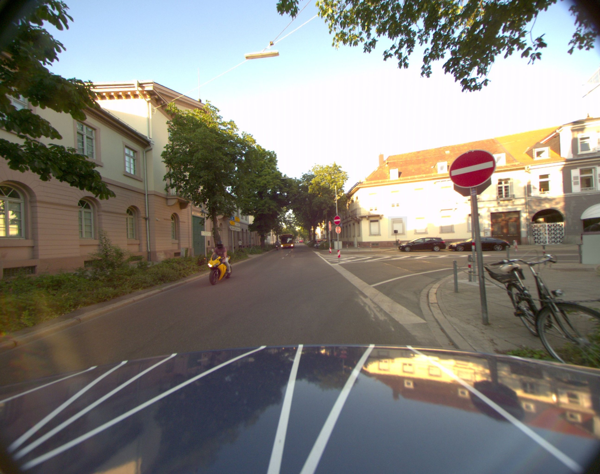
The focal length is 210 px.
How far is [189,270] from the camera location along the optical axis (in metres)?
10.8

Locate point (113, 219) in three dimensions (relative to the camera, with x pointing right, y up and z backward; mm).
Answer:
(-11863, 1234, -13325)

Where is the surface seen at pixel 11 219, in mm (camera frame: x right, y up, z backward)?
(-12427, 827, -9046)

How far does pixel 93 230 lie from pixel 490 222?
34.9 metres

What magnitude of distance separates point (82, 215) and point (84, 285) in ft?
25.4

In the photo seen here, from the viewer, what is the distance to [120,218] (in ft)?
45.5

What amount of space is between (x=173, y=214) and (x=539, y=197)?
36.3 m

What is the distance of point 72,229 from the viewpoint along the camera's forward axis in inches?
430

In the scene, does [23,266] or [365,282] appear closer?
[365,282]

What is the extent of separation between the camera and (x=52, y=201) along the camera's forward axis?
10.1m

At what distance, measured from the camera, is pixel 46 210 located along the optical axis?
984cm

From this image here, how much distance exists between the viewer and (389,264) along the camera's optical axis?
508 inches

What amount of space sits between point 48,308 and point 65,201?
930 cm

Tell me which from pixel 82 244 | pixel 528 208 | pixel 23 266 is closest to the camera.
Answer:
pixel 23 266

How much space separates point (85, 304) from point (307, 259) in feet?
44.6

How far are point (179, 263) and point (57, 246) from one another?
522 cm

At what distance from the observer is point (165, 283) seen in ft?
27.6

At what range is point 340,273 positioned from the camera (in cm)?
983

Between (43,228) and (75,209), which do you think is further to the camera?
(75,209)

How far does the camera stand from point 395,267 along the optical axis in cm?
1121

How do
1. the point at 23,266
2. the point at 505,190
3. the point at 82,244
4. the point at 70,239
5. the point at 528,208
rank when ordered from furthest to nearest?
the point at 505,190 → the point at 528,208 → the point at 82,244 → the point at 70,239 → the point at 23,266

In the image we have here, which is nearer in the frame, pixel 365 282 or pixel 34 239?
pixel 365 282

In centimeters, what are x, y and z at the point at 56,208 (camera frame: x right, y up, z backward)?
(-1186, 150, -1021)
